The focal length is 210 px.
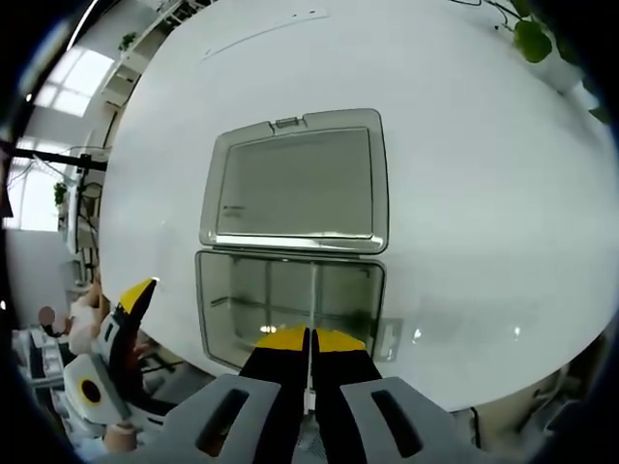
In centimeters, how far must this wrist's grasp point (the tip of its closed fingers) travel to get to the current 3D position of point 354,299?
5.7

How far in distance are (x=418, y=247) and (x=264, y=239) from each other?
0.419 ft

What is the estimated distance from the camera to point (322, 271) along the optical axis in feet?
0.587

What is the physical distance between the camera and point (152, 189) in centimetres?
26.9

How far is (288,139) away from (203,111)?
190mm

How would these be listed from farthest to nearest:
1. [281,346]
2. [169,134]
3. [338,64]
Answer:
[169,134] → [338,64] → [281,346]

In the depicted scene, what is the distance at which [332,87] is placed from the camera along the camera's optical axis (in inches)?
7.02

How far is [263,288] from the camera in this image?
0.196 m

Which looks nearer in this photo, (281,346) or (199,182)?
(281,346)

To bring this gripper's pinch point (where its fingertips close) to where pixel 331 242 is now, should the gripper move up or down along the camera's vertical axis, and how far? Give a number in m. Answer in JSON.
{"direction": "up", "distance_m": 0.058}

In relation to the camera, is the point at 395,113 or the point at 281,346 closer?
the point at 281,346

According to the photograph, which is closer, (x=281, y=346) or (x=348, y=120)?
(x=281, y=346)

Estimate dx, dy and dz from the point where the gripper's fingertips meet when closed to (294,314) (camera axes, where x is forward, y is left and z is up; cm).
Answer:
(6.1, 1.9, -1.3)

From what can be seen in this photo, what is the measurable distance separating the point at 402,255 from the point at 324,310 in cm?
8.5

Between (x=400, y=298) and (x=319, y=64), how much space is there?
27.2 cm

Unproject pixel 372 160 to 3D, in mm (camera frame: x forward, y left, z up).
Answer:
(141, -47, 57)

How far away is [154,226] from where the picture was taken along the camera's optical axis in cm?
26.2

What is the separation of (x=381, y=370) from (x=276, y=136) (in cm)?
24.3

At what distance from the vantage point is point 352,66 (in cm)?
17.1

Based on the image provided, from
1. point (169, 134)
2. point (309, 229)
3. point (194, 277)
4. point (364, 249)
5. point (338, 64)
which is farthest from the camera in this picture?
point (169, 134)

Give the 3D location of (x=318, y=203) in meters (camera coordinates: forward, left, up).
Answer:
(0.154, -0.006, 0.025)

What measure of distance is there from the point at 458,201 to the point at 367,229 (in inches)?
3.73

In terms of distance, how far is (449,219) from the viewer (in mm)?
147

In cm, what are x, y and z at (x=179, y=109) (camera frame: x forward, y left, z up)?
(26.0, 23.6, 23.0)

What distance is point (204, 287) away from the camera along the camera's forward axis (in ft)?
0.565

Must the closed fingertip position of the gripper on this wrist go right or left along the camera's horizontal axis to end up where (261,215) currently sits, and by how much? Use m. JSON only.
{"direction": "left", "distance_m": 0.045}

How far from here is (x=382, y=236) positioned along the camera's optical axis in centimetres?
13.0
